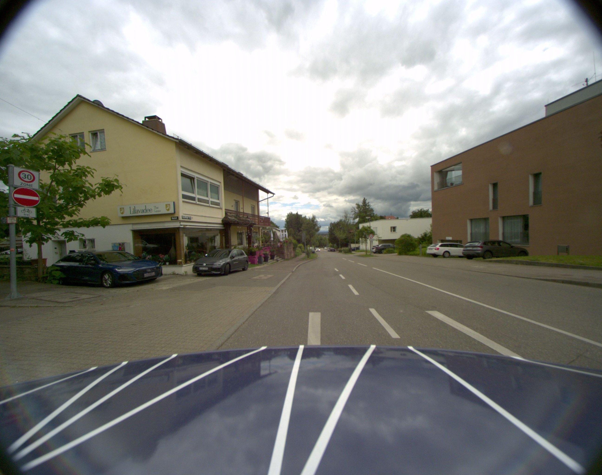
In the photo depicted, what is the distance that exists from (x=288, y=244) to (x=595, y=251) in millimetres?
27066

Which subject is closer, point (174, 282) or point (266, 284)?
point (266, 284)

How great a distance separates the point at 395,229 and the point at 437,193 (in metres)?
35.9

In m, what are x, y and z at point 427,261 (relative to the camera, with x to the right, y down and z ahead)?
(10.53, 1.86, 17.77)

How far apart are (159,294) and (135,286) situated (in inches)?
106

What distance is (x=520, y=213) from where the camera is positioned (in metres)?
17.9

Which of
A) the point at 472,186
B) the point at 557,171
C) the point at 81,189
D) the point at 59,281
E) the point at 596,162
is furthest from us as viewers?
the point at 472,186

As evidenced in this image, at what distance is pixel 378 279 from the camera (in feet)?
31.5

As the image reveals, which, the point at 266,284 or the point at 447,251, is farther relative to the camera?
the point at 447,251

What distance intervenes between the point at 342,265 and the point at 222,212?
32.9 ft

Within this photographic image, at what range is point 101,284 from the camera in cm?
813

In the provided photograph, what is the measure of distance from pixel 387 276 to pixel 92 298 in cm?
1167

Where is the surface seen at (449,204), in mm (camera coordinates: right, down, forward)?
(17319, -4203, 24922)

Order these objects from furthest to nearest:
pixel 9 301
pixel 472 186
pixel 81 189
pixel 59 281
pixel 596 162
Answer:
pixel 472 186, pixel 596 162, pixel 59 281, pixel 81 189, pixel 9 301

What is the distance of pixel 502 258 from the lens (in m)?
14.0

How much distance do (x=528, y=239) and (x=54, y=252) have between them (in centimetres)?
3413

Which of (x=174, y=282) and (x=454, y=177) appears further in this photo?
(x=454, y=177)

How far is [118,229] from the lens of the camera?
11918 millimetres

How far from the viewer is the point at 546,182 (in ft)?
52.7

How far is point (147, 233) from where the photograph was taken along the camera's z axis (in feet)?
38.9

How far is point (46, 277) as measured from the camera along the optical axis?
842cm

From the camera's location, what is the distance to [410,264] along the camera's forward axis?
56.4 ft

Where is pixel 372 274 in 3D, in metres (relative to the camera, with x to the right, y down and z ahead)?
(3.83, 1.87, 11.50)
